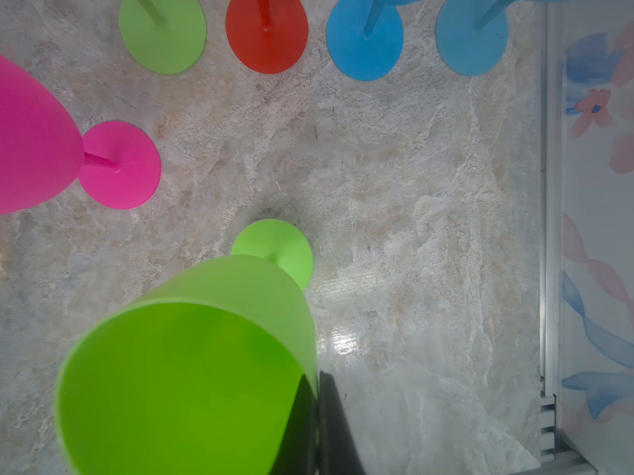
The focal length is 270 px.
closer to camera: the beige marble-patterned worktop at (367, 165) or the magenta plastic goblet at (10, 135)?
magenta plastic goblet
Is the point at (376, 228) at less than 0.2 m from the camera? Return a boolean.
false
How far apart, point to point, are the beige marble-patterned worktop at (367, 165) and the magenta plastic goblet at (10, 135) (m)? Round it. Number only.
0.24
How far off is the point at (24, 229) from the point at (357, 321) (m)? Round it. Number only.
0.33
Is the point at (494, 387) nearer to the point the photo was taken from than the point at (24, 229)? Return a boolean.
false
How far is the point at (7, 292) from me, looking through this camera (m)? Round it. Number only.
0.25
In three-dimensional space, how far apart are the point at (376, 228) and the point at (7, 292) (m)? Round it. Number only.
0.36
Estimate the camera's range to the point at (606, 56). Report lengths in m. Round it. Number only.
0.29
